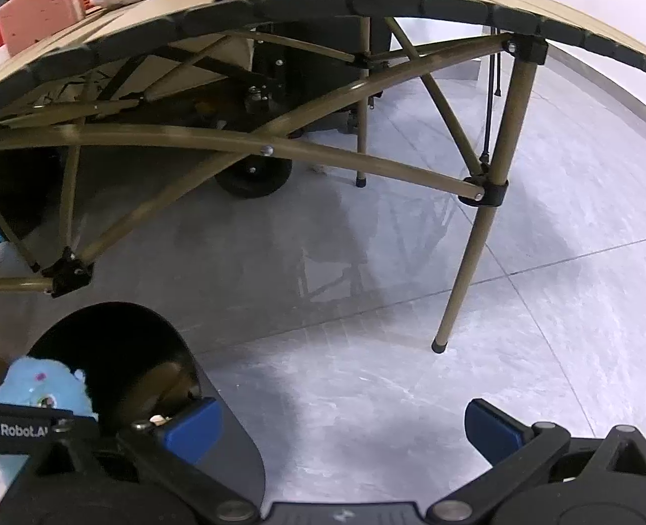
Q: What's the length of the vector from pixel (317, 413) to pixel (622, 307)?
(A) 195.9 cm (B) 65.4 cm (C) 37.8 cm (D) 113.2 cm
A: B
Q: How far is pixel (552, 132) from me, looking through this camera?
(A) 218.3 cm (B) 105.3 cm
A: B
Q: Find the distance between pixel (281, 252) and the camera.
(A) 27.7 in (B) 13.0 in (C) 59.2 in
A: A
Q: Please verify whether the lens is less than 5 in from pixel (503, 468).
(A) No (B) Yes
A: B
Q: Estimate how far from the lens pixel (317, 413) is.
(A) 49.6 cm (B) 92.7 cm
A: A
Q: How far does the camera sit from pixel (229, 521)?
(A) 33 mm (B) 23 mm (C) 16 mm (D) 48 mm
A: D
